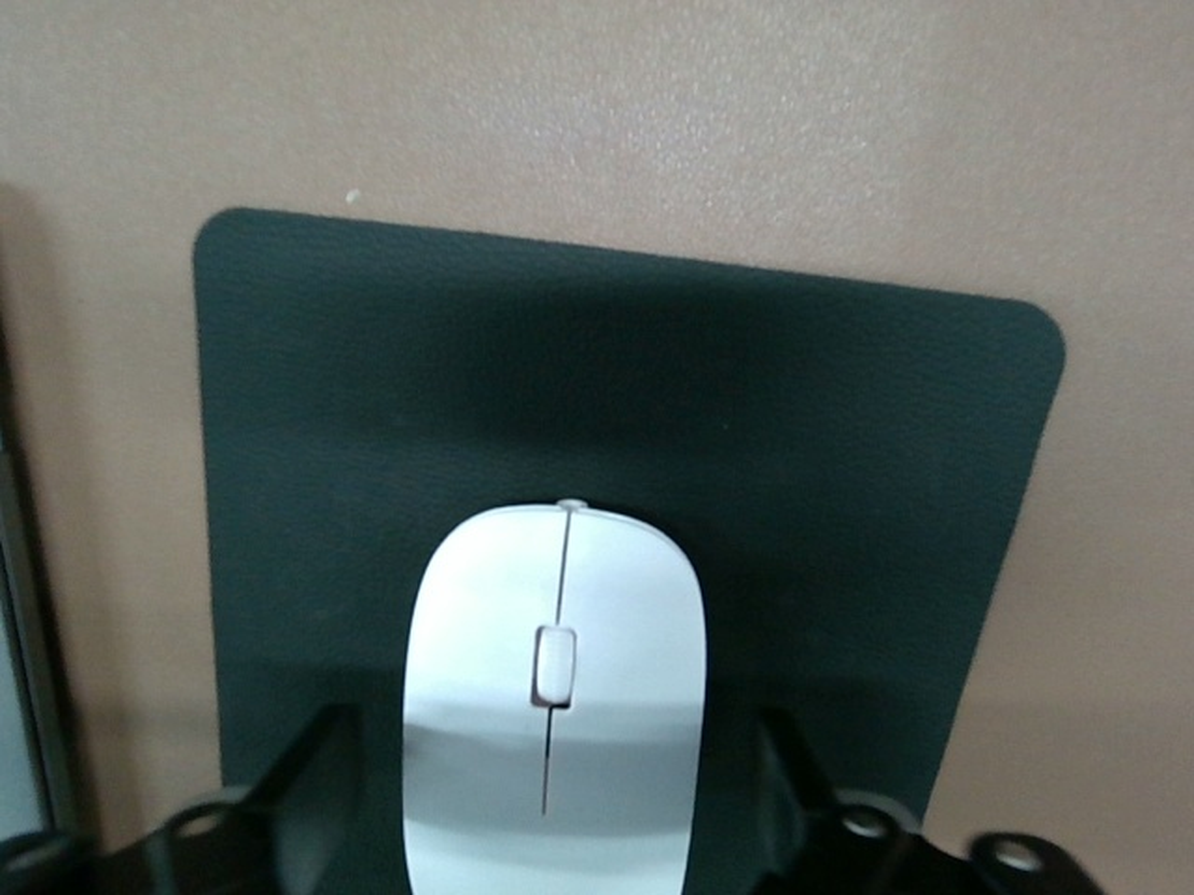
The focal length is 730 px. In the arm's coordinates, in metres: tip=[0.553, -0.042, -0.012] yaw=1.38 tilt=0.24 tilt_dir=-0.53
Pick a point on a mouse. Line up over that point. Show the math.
Mouse: at (553, 700)
Spot straight below the gripper: (557, 728)
Error right in the image ≈ 0.002 m
Error up in the image ≈ 0.019 m
Image right, in the arm's axes = (cos(yaw), sin(yaw)) = (cos(1.38), sin(1.38)) = (0.190, 0.982)
Image up, in the arm's axes = (-sin(yaw), cos(yaw)) = (-0.982, 0.190)
Move = error right * image right + error up * image up = 0.002 * (0.190, 0.982) + 0.019 * (-0.982, 0.190) = (-0.018, 0.006) m
Target = tip + move = (0.553, -0.042) + (-0.018, 0.006) = (0.535, -0.036) m
Length of the move = sqrt((-0.018)^2 + 0.006^2) = 0.019 m
Lined up before the move (within 0.02 m)? 0.019 < 0.02, so yes
